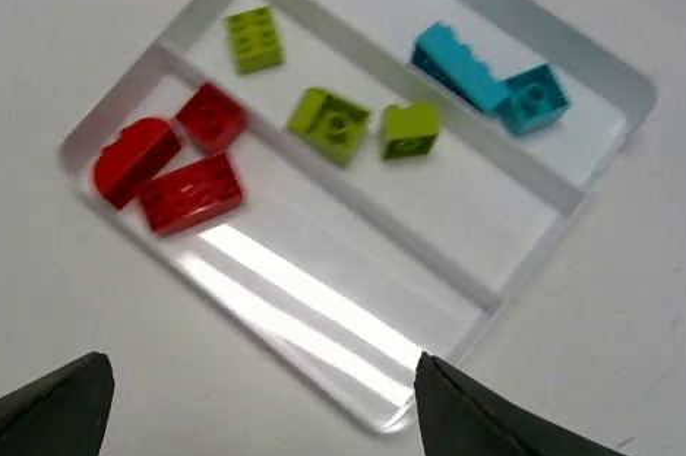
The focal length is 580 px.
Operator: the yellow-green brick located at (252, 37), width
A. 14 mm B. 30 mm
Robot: B
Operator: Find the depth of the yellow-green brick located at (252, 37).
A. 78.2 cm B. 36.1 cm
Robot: B
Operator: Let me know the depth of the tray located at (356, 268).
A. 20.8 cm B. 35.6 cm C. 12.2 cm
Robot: B
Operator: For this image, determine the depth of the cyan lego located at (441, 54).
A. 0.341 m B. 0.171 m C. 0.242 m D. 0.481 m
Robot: A
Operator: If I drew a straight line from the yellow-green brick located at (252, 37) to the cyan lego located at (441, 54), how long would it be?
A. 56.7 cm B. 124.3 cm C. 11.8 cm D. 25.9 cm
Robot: C
